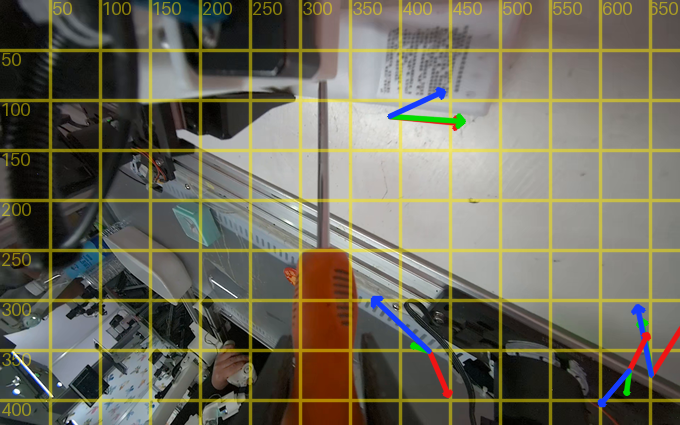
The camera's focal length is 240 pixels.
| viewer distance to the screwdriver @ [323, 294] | 7.8 centimeters. |
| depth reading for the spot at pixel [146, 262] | 58.2 centimeters. |
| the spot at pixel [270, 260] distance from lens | 38.4 centimeters. |
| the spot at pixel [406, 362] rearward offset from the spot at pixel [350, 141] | 15.1 centimeters. |
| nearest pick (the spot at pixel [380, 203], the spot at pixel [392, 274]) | The spot at pixel [380, 203]. |
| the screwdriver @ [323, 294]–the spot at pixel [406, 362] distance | 35.3 centimeters. |
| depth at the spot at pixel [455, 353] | 29.0 centimeters. |
